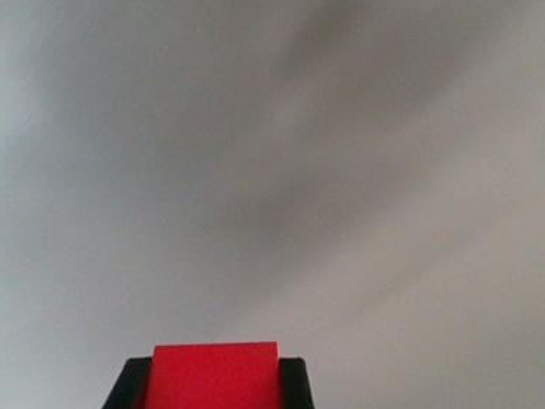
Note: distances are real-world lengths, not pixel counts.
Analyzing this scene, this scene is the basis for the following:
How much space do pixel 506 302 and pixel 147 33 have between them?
230 mm

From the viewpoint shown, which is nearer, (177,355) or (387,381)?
(177,355)

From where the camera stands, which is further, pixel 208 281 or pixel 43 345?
pixel 43 345

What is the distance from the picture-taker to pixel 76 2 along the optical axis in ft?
0.581

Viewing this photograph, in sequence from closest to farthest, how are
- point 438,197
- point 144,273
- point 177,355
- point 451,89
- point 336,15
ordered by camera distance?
1. point 177,355
2. point 336,15
3. point 451,89
4. point 438,197
5. point 144,273

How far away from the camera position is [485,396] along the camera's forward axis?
0.374 meters

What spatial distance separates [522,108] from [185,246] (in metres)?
0.155

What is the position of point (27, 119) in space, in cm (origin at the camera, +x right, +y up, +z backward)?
(-9.4, 3.3, -20.9)

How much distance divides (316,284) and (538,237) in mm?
108

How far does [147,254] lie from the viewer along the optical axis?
26.5cm

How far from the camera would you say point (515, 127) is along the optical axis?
0.219m

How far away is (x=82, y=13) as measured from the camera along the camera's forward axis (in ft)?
0.590

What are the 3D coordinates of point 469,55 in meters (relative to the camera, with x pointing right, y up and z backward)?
(0.069, 0.053, -0.196)

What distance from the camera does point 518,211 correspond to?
0.828ft

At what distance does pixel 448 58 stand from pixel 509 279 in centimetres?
13.9

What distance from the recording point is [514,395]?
14.71 inches

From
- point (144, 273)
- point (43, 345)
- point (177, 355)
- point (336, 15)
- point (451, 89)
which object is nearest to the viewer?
point (177, 355)

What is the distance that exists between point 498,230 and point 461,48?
0.334ft

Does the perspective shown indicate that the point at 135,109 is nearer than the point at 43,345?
Yes

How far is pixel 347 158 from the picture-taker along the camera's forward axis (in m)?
0.228

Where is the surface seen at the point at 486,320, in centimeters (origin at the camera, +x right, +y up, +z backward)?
(11.8, -6.4, -31.2)

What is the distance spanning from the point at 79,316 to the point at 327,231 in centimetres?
14.5

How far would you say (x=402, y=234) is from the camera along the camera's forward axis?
10.25 inches
